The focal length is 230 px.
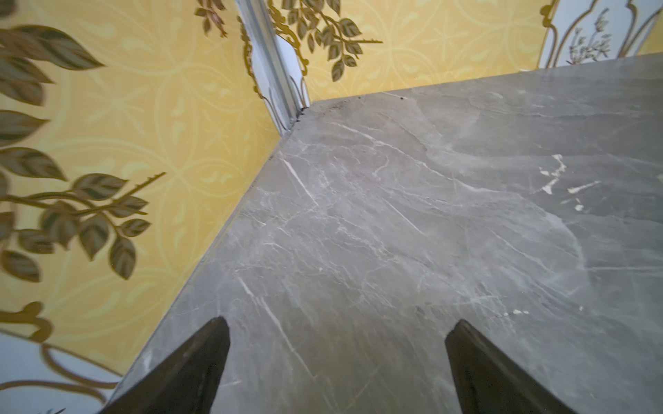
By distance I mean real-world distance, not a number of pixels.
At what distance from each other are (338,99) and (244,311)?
0.43 metres

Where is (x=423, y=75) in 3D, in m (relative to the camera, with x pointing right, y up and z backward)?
(0.172, 0.223, -0.440)

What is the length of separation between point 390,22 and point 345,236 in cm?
37.0

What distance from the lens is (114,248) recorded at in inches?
9.60

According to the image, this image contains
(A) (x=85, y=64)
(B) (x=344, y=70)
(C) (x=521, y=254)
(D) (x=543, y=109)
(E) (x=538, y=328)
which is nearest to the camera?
(E) (x=538, y=328)

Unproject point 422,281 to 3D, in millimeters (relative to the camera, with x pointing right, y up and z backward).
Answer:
(74, -62, -191)

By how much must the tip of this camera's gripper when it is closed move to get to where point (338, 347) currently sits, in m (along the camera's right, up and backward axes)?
(0.004, -0.053, -0.079)

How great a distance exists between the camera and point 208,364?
8.7cm

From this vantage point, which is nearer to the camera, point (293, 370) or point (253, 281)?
point (293, 370)

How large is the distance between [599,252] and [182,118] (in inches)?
17.82

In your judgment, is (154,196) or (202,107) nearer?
(154,196)

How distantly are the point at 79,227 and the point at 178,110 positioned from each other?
6.53 inches

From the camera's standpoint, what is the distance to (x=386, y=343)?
0.17 metres

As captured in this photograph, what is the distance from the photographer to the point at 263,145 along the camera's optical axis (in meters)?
0.47

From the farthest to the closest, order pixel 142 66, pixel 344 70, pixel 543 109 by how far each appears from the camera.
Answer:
pixel 344 70
pixel 543 109
pixel 142 66

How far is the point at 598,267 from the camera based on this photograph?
0.554 feet

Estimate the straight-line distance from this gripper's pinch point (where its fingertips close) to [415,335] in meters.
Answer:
0.10

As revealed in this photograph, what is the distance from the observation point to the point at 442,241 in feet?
0.69

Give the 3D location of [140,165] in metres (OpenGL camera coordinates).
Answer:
(-0.222, 0.038, -0.267)

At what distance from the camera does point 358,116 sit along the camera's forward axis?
0.42 meters

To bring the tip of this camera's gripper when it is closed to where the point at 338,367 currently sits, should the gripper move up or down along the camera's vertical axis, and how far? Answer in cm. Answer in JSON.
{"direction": "down", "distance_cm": 6.1}

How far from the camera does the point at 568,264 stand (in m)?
0.17

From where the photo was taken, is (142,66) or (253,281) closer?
(253,281)

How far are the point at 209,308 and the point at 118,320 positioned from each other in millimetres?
112

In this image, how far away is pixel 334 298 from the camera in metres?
0.20

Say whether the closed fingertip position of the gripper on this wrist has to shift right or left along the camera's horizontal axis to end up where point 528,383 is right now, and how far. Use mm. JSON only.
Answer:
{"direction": "right", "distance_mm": 56}

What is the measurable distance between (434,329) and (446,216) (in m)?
0.10
